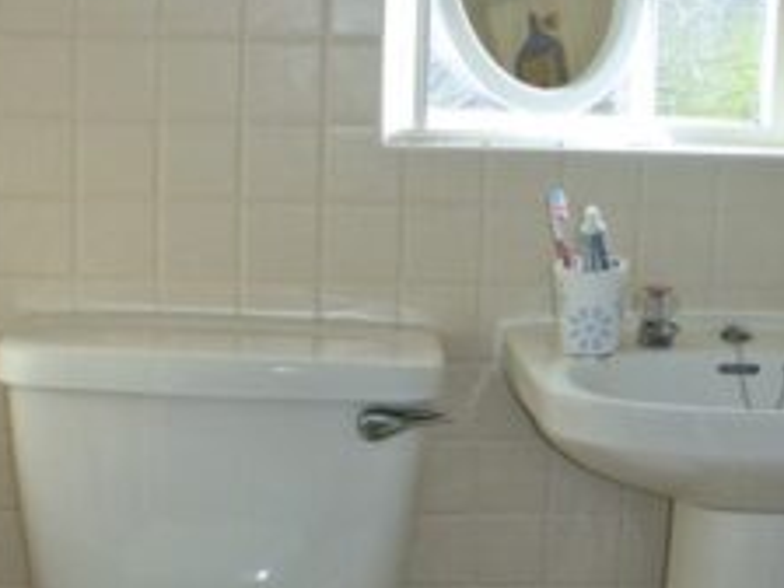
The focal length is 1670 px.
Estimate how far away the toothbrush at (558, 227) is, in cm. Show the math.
Opposite edges: (556, 187), (566, 267)
Physical span parallel to the image plane ≈ 10.1 cm
Span in the image = √((566 - 556)² + (267 - 187)²) = 81 px
Distance = focal length · physical span / span in the image = 1670 · 10.1 / 81 = 208.2 cm
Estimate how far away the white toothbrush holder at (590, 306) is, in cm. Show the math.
Opposite edges: (577, 262), (577, 360)
Physical span parallel to the image plane ≈ 11.9 cm
Span in the image = 360 - 262 = 98 px
Distance = focal length · physical span / span in the image = 1670 · 11.9 / 98 = 202.8 cm
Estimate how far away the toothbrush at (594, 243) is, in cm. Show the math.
Opposite edges: (586, 207), (598, 273)
Physical span parallel to the image plane ≈ 8.2 cm
Span in the image = √((598 - 586)² + (273 - 207)²) = 67 px
Distance = focal length · physical span / span in the image = 1670 · 8.2 / 67 = 204.4 cm
